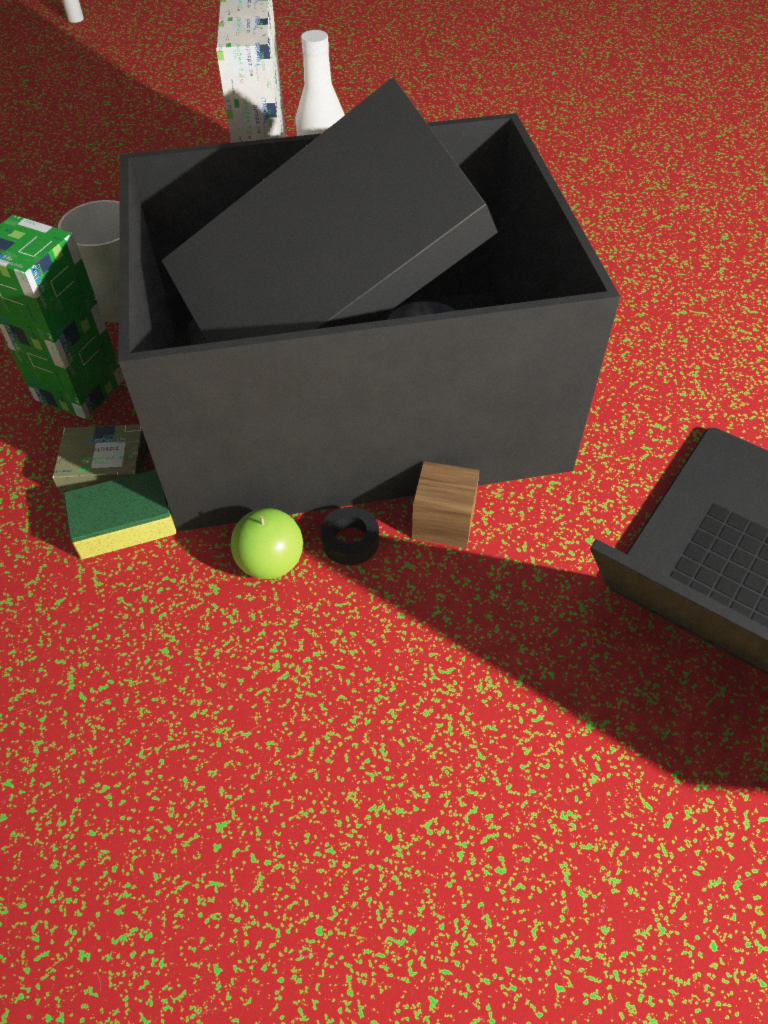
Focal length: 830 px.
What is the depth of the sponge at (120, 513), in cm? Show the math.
Real size ≈ 9.1 cm
Edge pixels: (68, 527), (166, 501)
Size in pixels = √((166 − 68)² + (527 − 501)²) = 101 px
Depth = focal length × real size ÷ size in pixels = 830 × 9.1 ÷ 101 = 74.8 cm
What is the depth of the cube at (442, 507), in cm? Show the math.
Real size ≈ 7.4 cm
Edge pixels: (437, 542), (450, 465)
Size in pixels = √((450 − 437)² + (542 − 465)²) = 78 px
Depth = focal length × real size ÷ size in pixels = 830 × 7.4 ÷ 78 = 78.7 cm
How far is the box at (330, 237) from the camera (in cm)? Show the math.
Real size ≈ 25.9 cm
Edge pixels: (201, 332), (448, 152)
Size in pixels = √((448 − 201)² + (332 − 152)²) = 306 px
Depth = focal length × real size ÷ size in pixels = 830 × 25.9 ÷ 306 = 70.3 cm
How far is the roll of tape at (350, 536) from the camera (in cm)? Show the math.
Real size ≈ 5.3 cm
Edge pixels: (321, 536), (378, 536)
Size in pixels = 378 − 321 = 57 px
Depth = focal length × real size ÷ size in pixels = 830 × 5.3 ÷ 57 = 77.2 cm
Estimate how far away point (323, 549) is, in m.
0.788
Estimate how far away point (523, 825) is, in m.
0.634
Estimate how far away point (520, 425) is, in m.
0.775
